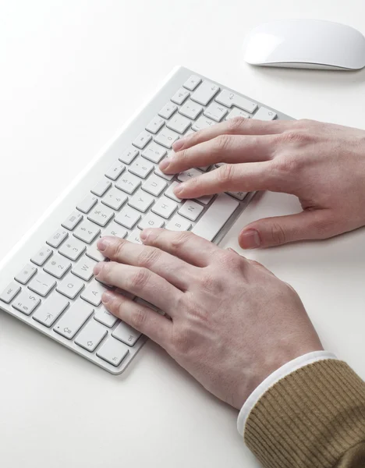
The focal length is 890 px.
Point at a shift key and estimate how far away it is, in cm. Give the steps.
Pixel: (73, 319)
Opposite edges: (60, 334), (87, 304)
Span in the image = √((87 − 60)² + (334 − 304)²) = 40 px
True span ≈ 2.7 cm
Distance from the camera = focal length × true span / span in the image = 890 × 2.7 / 40 = 60.1 cm
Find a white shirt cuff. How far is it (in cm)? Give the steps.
Pixel: (275, 380)
Opposite edges: (237, 420), (327, 351)
Span in the image = √((327 − 237)² + (420 − 351)²) = 113 px
True span ≈ 7.2 cm
Distance from the camera = focal length × true span / span in the image = 890 × 7.2 / 113 = 56.7 cm
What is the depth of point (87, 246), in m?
0.63
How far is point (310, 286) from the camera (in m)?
0.63
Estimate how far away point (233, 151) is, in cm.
67.6
